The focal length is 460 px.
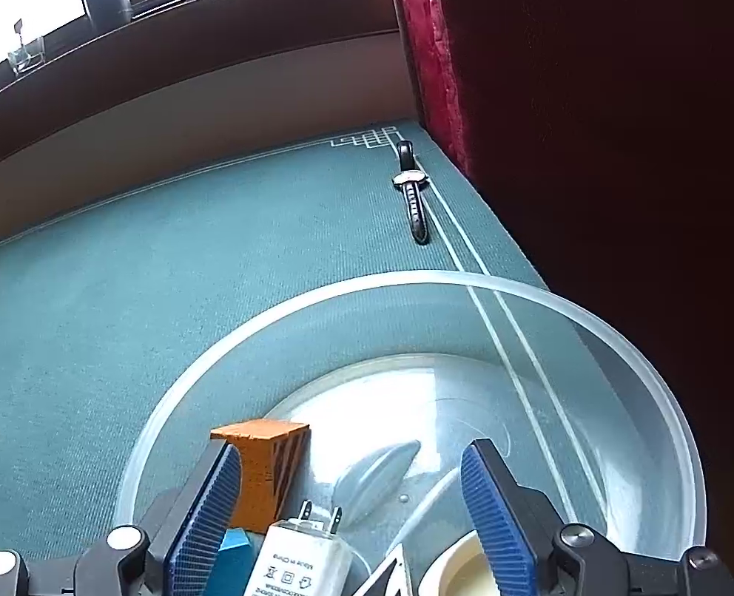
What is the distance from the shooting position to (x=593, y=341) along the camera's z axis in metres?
0.189

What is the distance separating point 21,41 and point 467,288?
2.762 feet

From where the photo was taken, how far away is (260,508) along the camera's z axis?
0.169 metres

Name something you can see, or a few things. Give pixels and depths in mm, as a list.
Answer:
- bowl [633, 356]: 171 mm

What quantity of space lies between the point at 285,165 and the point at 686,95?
1.520 ft

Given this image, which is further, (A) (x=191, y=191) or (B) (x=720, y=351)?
(B) (x=720, y=351)

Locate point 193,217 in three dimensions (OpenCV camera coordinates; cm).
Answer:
(-18.0, -8.6, 44.7)

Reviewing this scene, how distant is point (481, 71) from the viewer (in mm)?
358

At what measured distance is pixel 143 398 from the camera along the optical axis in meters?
0.246

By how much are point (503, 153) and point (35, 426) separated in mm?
442

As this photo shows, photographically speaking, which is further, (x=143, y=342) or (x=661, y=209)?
(x=661, y=209)

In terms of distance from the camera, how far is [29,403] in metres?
0.256

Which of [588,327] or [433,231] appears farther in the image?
[433,231]

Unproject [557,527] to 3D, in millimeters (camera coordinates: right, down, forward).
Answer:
(38, 44, 75)

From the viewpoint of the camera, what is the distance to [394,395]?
222 mm

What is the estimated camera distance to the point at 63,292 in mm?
377

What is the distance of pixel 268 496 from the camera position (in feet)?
0.556

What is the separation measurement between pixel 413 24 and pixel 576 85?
0.200 metres
